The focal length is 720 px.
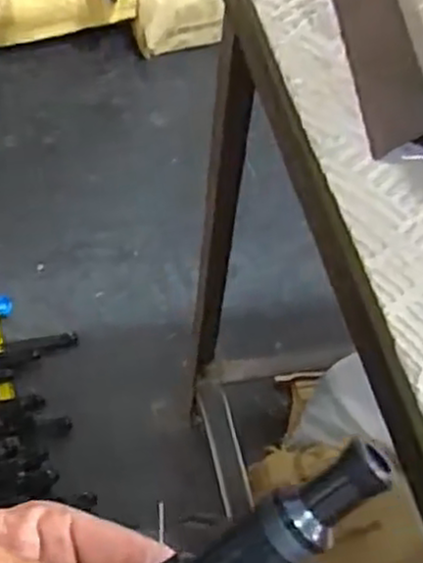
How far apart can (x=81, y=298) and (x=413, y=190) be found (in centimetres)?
97.5

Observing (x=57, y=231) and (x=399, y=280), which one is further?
(x=57, y=231)

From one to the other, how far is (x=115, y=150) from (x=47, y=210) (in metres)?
0.24

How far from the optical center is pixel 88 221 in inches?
55.37

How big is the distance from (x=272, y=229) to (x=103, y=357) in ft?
1.23

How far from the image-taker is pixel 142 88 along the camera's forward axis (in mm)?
1677

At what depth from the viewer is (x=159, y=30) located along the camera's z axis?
5.594 ft

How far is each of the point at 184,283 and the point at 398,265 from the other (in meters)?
0.95

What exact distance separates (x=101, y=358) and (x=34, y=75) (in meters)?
0.77

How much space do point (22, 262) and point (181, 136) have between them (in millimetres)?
479

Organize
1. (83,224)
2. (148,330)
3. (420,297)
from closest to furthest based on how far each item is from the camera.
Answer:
(420,297)
(148,330)
(83,224)

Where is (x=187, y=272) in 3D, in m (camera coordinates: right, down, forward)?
(-0.044, -0.015, 1.293)

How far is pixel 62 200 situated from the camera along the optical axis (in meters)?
1.44

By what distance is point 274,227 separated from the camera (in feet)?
4.27

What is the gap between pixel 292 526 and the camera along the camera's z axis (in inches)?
6.48

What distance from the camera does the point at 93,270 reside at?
131.7 centimetres

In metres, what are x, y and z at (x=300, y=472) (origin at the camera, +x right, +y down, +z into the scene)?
(0.128, 0.277, 1.045)

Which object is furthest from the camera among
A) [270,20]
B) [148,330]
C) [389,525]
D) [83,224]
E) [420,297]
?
[83,224]

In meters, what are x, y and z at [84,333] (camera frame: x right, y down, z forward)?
(-0.224, 0.092, 1.262)

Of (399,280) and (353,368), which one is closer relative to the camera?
(399,280)

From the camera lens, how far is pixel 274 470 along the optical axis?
1064 millimetres

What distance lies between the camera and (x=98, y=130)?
1598 mm
